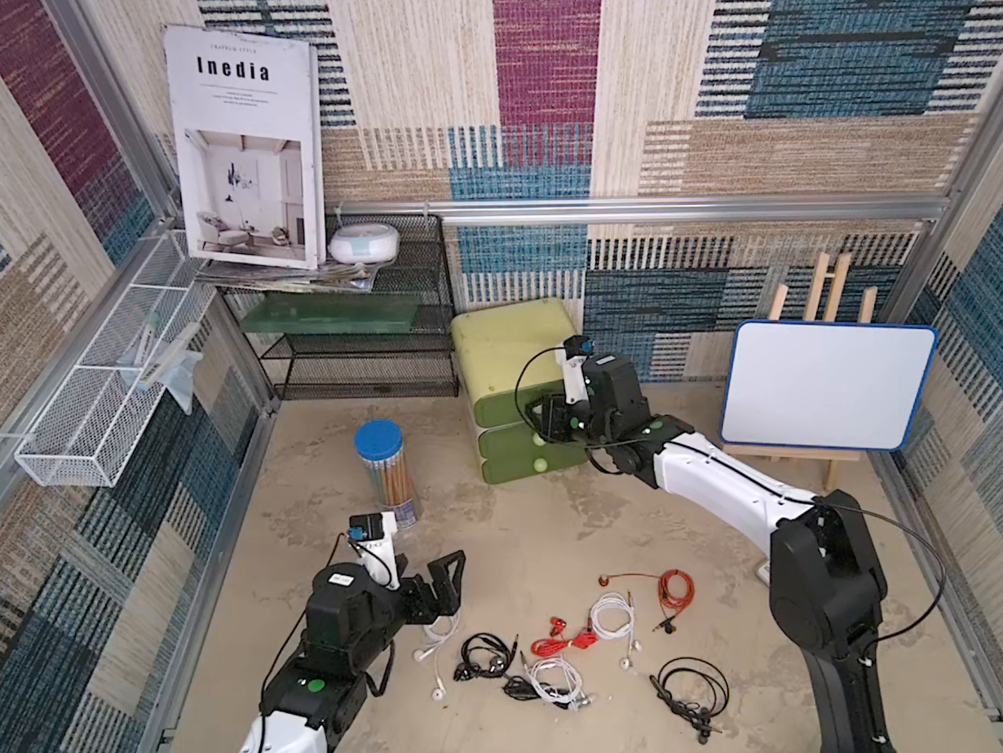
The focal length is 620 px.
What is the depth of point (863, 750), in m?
0.63
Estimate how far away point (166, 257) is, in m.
0.91
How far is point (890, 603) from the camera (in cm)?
94.2
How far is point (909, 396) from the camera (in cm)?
96.2
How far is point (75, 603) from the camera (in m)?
0.76
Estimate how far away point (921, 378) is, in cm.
95.6
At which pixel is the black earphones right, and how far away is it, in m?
(696, 688), 0.865 m
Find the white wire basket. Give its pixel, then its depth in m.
(87, 424), 0.723 m
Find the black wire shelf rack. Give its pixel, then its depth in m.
(391, 341), 1.180 m
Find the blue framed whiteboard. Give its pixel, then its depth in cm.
(859, 387), 97.6 cm
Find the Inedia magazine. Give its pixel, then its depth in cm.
(245, 210), 82.3 cm
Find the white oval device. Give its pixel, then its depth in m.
(361, 244), 0.879 m
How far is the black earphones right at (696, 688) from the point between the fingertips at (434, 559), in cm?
40.9
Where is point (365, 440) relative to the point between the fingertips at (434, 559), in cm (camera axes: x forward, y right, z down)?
7.2, -11.2, -16.0
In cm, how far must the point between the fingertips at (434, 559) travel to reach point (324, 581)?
21.4
